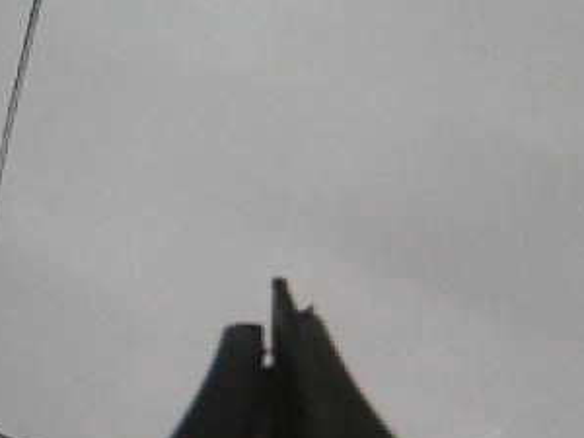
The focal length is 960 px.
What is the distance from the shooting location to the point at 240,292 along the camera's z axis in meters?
0.390

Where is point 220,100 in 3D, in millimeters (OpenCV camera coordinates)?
(-29, -48, 386)

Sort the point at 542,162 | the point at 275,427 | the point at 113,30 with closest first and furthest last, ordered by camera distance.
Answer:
the point at 275,427 → the point at 542,162 → the point at 113,30

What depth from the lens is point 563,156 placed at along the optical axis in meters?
0.339

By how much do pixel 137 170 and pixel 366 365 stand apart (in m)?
0.125

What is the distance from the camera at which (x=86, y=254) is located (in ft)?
1.385

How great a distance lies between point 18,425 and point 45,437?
0.57 inches

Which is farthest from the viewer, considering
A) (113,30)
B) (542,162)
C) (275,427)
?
(113,30)

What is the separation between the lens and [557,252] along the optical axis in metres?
0.345

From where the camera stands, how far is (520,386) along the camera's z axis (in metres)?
0.358

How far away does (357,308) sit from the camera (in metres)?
0.379

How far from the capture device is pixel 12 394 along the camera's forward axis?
1.458 feet

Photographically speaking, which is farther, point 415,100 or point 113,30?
point 113,30

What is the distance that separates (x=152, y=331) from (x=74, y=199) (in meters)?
0.067

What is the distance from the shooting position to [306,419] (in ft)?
0.298

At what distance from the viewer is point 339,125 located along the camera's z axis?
1.210 feet

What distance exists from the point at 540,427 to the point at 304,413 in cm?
28.5

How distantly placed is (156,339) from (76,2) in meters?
0.150

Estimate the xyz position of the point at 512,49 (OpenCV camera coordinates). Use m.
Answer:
(0.078, -0.060, 0.337)

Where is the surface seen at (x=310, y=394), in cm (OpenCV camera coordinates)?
(0.2, 1.7, 9.5)

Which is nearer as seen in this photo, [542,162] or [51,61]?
[542,162]

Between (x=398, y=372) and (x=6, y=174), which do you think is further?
(x=6, y=174)
